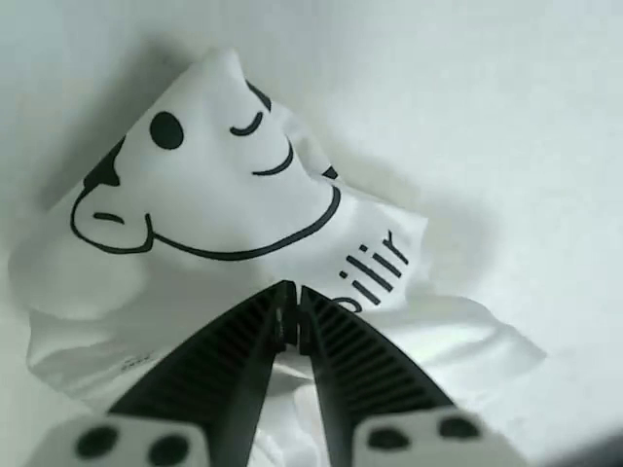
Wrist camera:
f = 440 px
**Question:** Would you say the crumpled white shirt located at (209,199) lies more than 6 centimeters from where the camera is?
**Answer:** yes

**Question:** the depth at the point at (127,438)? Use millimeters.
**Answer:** 71 millimeters

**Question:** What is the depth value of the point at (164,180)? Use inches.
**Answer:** 5.3 inches

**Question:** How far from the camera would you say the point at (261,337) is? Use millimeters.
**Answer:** 107 millimeters

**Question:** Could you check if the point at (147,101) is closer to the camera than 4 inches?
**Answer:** no

